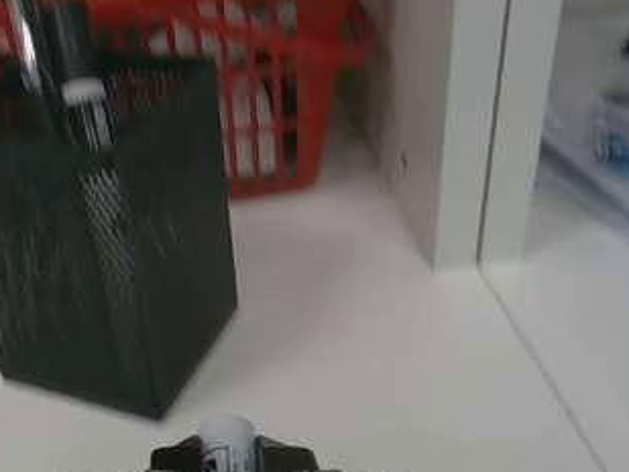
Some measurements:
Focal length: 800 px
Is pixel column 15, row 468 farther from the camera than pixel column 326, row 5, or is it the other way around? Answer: Pixel column 326, row 5.
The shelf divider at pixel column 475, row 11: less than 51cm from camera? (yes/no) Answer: Yes.
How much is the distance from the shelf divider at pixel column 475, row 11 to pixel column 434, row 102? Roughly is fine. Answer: 4cm.
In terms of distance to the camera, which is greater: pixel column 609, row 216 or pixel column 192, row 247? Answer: Pixel column 609, row 216.
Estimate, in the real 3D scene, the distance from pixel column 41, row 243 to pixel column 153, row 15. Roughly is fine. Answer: 12cm.
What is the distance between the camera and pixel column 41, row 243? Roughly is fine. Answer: 24cm.
